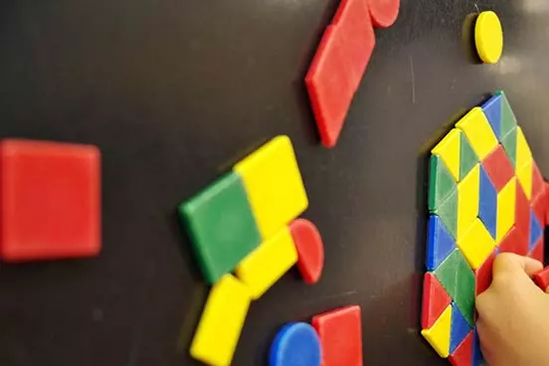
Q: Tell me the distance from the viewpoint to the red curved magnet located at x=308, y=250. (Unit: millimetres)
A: 625 millimetres
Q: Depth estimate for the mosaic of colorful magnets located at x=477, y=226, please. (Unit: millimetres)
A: 757 millimetres
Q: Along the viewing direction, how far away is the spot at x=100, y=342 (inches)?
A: 21.2 inches
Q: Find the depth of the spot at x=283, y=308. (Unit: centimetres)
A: 62.0 centimetres
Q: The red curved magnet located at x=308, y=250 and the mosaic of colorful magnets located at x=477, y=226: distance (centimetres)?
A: 17.1 centimetres
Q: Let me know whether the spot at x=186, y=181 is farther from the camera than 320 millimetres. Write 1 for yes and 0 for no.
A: 1
